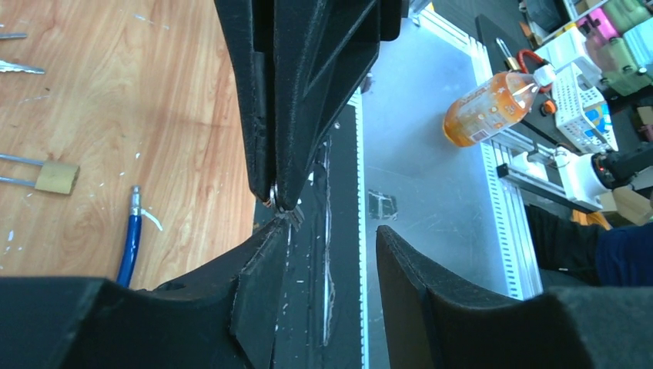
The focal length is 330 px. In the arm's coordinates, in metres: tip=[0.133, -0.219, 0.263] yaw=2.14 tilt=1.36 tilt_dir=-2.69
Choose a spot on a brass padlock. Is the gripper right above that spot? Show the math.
Brass padlock: pixel (58, 177)
Going straight down, the gripper lands at: (212, 295)
Offset right in the picture ≈ -0.159 m
Offset up in the picture ≈ 0.089 m
Picture right, in the arm's axes = (cos(yaw), sin(yaw)) = (cos(2.14), sin(2.14)) = (-0.539, 0.842)
Picture up, in the arm's axes = (-sin(yaw), cos(yaw)) = (-0.842, -0.539)
Move = offset right · picture right + offset up · picture up = -0.159 · (-0.539, 0.842) + 0.089 · (-0.842, -0.539) = (0.011, -0.182) m
Target = tip + move = (0.133, -0.219) + (0.011, -0.182) = (0.144, -0.401) m
Distance to move = √(0.011² + (-0.182)²) = 0.182 m
Lined up (within 0.02 m)? 0.182 ≥ 0.02, so no
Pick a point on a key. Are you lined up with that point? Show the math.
Key: pixel (272, 201)
Going straight down, the gripper lands at: (212, 295)
Offset right in the picture ≈ -0.037 m, after correcting for the viewing angle (in raw pixels, the point is right of the landing spot)
Offset up in the picture ≈ -0.004 m
Picture right, in the arm's axes = (cos(yaw), sin(yaw)) = (cos(2.14), sin(2.14)) = (-0.539, 0.842)
Picture up, in the arm's axes = (-sin(yaw), cos(yaw)) = (-0.842, -0.539)
Move = offset right · picture right + offset up · picture up = -0.037 · (-0.539, 0.842) + (-0.004) · (-0.842, -0.539) = (0.023, -0.029) m
Target = tip + move = (0.133, -0.219) + (0.023, -0.029) = (0.156, -0.248) m
Distance to move = √(0.023² + (-0.029)²) = 0.037 m
Lined up (within 0.02 m)? 0.037 ≥ 0.02, so no
